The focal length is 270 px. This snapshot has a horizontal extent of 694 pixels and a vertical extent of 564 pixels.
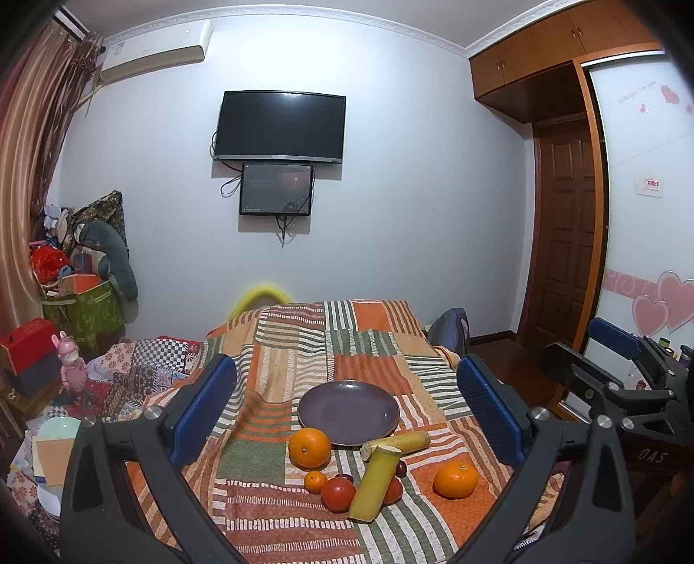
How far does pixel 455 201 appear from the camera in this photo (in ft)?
5.626

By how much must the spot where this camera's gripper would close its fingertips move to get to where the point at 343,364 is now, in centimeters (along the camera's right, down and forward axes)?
(-1.0, 17.9, 51.9)

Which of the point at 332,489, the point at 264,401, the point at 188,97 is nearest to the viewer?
the point at 332,489

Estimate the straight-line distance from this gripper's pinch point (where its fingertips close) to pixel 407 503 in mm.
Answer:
309

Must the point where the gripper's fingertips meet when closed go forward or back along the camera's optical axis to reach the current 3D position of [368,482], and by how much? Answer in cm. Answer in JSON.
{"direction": "forward", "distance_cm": 12.9}

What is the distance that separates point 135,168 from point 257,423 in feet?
5.317

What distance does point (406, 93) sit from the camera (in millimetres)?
1459

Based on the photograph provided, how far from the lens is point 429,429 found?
16.86 inches

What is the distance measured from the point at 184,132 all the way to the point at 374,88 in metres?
1.210

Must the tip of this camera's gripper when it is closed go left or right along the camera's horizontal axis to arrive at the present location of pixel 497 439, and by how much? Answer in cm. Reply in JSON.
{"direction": "right", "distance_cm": 5.5}

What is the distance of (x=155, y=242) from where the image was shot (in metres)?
1.270

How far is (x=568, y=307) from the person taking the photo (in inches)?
60.46

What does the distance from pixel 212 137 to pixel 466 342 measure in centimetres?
203.2

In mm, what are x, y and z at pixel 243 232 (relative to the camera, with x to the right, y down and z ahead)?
(-592, -265, 1411)

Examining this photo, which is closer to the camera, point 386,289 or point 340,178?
point 340,178

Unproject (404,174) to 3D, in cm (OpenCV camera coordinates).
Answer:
(36.2, -66.9, 158.1)

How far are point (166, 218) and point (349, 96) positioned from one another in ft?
4.351

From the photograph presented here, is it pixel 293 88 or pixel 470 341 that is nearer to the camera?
pixel 293 88

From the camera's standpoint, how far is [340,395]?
52.5cm

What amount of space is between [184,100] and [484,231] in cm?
228.3

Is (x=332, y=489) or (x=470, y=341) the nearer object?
(x=332, y=489)

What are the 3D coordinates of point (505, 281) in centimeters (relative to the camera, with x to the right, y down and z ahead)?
(136.0, 1.8, 201.2)

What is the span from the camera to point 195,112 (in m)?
1.164

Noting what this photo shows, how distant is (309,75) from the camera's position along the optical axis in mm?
1284

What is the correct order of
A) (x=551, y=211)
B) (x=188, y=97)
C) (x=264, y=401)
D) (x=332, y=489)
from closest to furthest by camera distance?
(x=332, y=489) < (x=264, y=401) < (x=188, y=97) < (x=551, y=211)

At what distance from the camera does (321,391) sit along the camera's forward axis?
52.5 cm

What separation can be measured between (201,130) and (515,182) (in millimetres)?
2368
